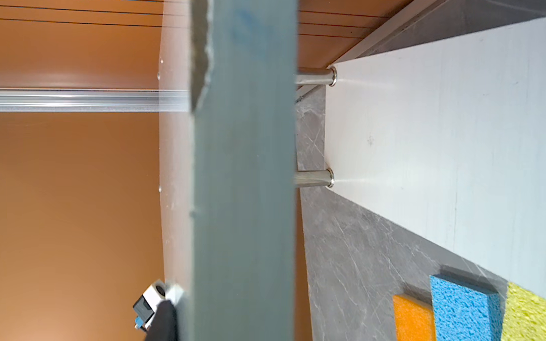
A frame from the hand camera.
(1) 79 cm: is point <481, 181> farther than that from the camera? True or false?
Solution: False
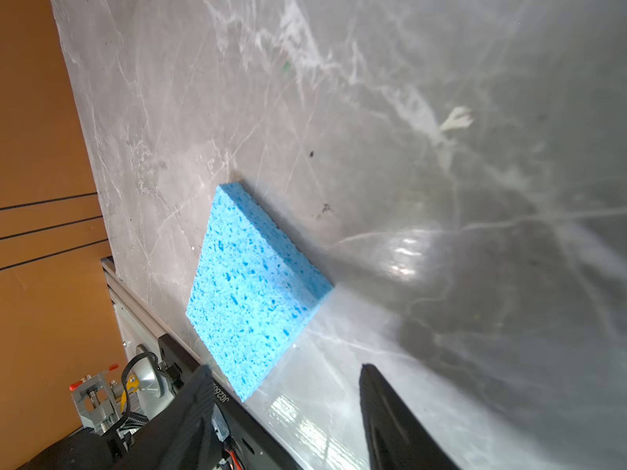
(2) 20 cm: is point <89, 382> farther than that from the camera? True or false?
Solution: True
